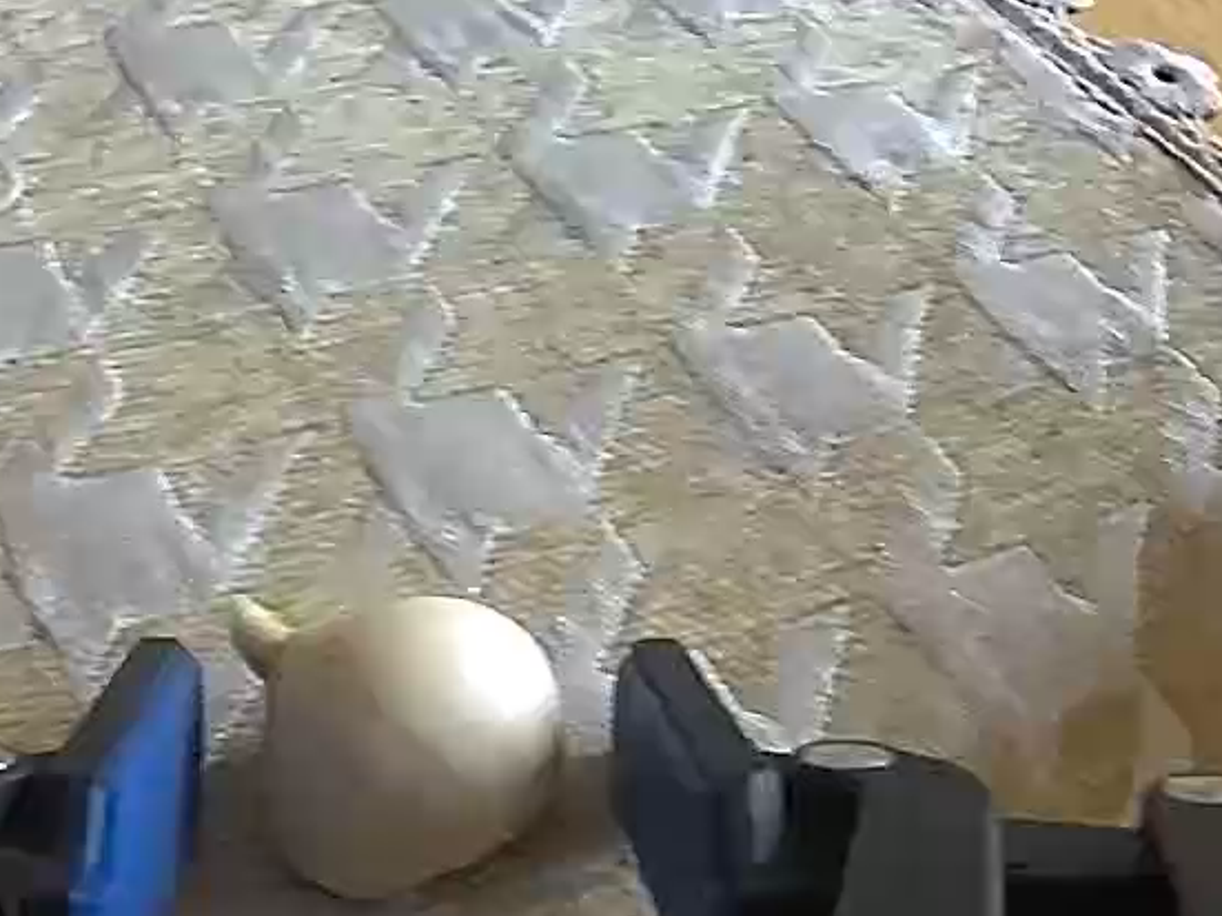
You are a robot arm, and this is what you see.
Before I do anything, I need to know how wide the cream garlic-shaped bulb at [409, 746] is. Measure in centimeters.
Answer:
2.9cm
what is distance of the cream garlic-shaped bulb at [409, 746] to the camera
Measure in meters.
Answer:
0.147m
